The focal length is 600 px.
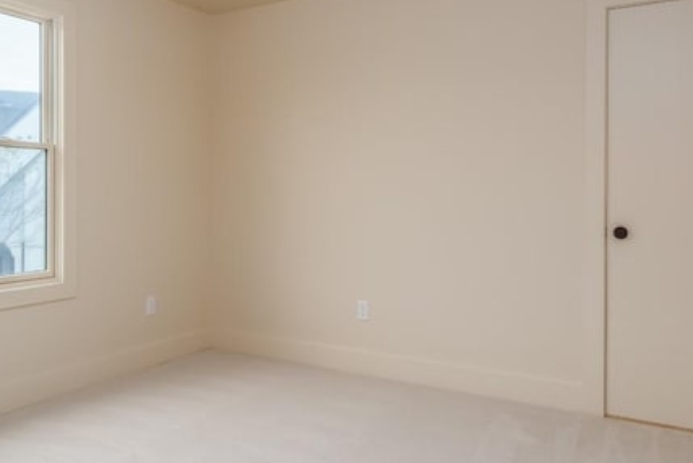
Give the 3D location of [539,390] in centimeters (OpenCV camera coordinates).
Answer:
(105, 87, 341)

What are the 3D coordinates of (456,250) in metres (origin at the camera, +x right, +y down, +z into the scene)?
(0.65, 0.11, 3.61)

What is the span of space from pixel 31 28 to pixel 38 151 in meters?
0.70

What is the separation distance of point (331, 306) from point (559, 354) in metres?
1.42

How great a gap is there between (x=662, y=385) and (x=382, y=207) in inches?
69.4

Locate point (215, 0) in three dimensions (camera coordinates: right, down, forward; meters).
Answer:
(-0.92, -1.60, 4.03)

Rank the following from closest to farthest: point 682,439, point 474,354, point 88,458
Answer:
point 88,458
point 682,439
point 474,354

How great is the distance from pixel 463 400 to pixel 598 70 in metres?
1.92

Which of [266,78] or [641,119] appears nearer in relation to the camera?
[641,119]

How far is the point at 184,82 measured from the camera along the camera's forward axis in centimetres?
420

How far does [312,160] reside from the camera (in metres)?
4.05

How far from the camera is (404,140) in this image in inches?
147

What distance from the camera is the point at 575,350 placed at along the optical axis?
3332mm

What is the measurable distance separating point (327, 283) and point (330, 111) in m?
1.16

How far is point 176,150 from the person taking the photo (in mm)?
4156

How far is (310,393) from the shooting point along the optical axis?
349 cm

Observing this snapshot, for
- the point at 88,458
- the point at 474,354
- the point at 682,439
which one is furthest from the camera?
the point at 474,354

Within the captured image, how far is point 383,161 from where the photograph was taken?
380 centimetres

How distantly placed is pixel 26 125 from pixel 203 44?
1579 millimetres

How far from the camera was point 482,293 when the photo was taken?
355 centimetres

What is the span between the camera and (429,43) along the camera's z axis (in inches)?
143

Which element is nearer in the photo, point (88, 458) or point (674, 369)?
point (88, 458)

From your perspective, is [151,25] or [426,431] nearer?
[426,431]
